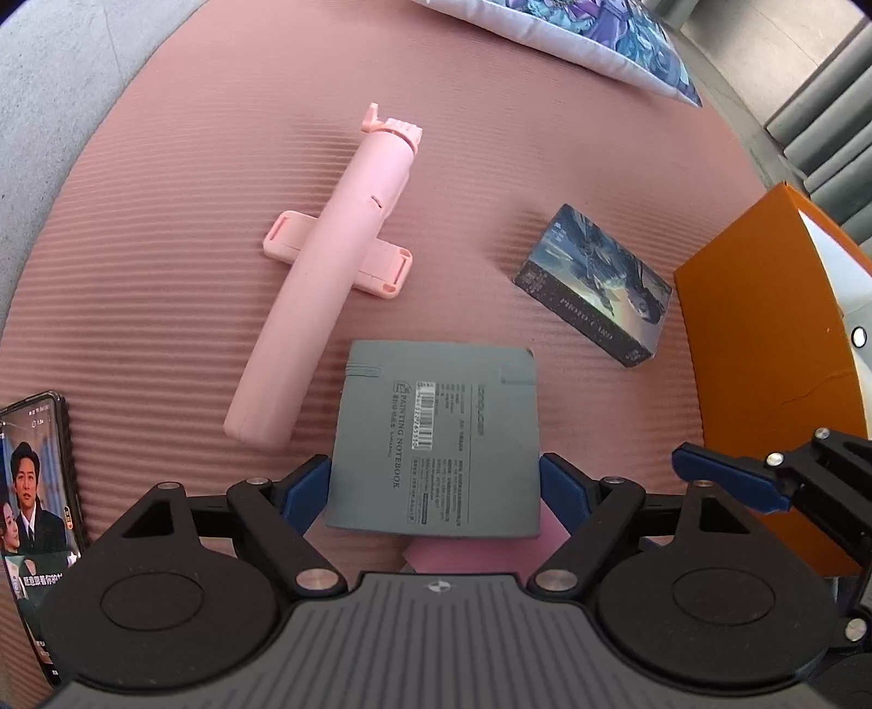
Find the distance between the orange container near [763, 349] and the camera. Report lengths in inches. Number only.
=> 6.9
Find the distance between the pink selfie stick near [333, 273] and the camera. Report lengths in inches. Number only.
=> 6.2
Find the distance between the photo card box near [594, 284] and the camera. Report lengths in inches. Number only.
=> 8.0
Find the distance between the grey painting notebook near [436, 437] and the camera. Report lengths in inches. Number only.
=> 5.5
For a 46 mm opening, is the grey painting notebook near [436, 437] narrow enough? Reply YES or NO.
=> NO
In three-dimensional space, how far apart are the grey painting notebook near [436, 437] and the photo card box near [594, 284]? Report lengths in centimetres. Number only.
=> 12.5
